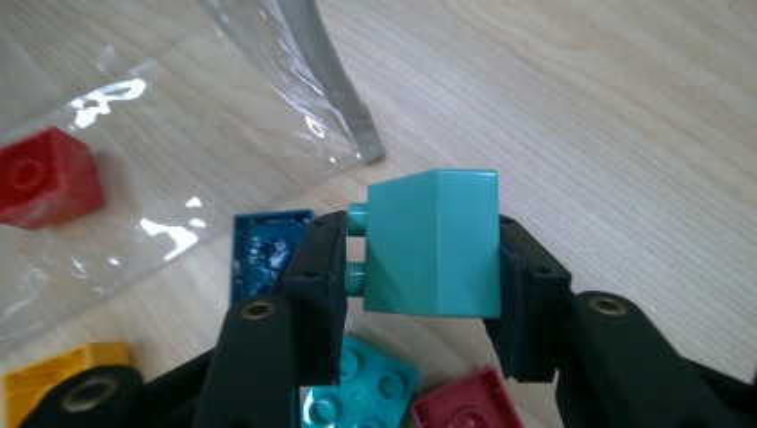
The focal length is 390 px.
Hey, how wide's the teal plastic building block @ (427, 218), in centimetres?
around 3.1 cm
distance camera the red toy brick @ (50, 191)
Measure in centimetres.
around 15.6 cm
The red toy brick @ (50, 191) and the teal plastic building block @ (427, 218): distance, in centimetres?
around 15.9 cm
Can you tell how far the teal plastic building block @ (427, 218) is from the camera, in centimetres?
around 8.6 cm
